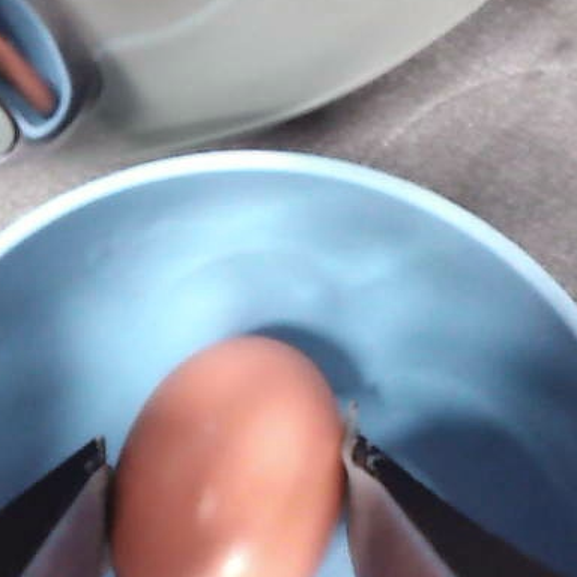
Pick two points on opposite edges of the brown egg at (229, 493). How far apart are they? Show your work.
Actual size ≈ 4.0 cm
Endpoints: (116, 486), (339, 501)
Apparent size = √((339 − 116)² + (501 − 486)²) = 224 px
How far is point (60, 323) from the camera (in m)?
0.12
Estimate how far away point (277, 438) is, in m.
0.12
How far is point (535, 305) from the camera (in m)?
0.10
